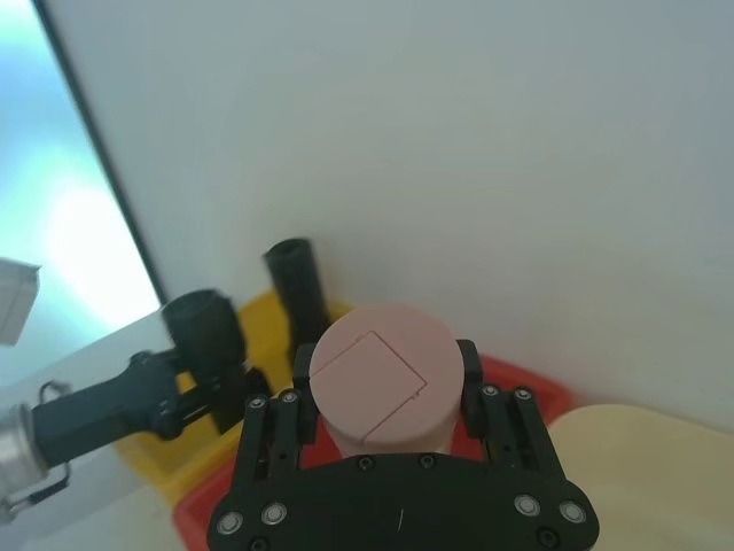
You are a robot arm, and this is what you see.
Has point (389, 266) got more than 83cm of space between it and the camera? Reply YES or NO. NO.
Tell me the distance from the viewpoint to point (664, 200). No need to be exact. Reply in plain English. Somewhere near 24cm.
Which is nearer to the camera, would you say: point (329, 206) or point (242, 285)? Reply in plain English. Looks like point (329, 206).
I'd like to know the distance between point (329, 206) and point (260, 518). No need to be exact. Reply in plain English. 36cm or so.
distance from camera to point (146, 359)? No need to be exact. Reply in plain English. That's 36cm.
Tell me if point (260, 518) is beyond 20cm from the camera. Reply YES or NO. NO.
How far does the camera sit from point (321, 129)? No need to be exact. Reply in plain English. The camera is 40cm from point (321, 129).
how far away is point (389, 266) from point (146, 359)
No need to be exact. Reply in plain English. Straight line: 22cm.
